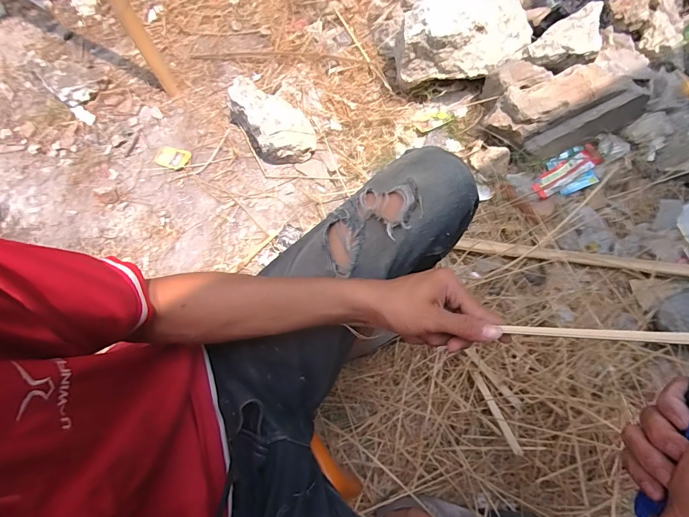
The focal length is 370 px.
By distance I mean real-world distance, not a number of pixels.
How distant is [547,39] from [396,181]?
34.86 inches

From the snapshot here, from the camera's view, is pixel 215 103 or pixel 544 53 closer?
pixel 544 53

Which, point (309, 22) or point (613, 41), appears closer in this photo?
point (613, 41)

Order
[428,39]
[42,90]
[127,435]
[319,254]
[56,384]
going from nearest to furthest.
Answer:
[56,384] → [127,435] → [319,254] → [428,39] → [42,90]

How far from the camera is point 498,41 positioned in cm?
100.1

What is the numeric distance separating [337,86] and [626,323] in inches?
39.39

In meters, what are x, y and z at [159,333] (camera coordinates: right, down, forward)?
(-0.205, 0.083, 0.411)

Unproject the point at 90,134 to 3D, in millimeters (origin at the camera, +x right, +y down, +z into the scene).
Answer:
(-775, -377, 1134)

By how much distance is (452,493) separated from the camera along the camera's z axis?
2.301 ft

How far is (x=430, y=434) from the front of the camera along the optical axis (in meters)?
0.732

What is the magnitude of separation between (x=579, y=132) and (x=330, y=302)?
0.866 meters

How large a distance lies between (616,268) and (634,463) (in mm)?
707

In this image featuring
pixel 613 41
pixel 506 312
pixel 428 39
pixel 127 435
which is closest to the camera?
pixel 127 435

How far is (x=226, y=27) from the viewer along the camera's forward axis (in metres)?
1.288

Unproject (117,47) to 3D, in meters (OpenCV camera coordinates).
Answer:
(-0.760, -0.708, 1.247)

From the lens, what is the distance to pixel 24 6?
52.08 inches

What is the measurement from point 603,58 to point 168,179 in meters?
1.247

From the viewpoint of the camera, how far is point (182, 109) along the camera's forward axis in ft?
3.821

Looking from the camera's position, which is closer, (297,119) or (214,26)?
(297,119)

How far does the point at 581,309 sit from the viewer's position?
809 mm

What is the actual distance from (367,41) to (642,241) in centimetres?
96.3

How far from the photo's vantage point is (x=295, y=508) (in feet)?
1.419

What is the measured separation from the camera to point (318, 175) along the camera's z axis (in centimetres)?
105.1
